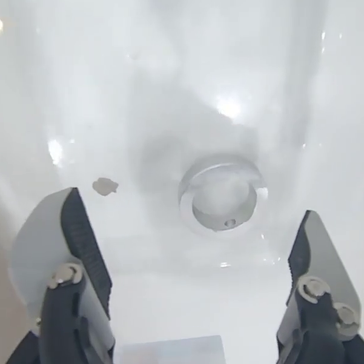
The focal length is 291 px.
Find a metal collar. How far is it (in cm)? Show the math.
Position in the image: (220, 196)
Endpoints: (179, 196), (266, 196)
Size in the image = 266 - 179 = 87 px
Real size ~ 5.2 cm
Distance = focal length * real size / size in the image = 291 * 5.2 / 87 = 17.4 cm
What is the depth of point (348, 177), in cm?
18.1
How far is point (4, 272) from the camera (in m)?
0.169
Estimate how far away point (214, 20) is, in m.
0.127
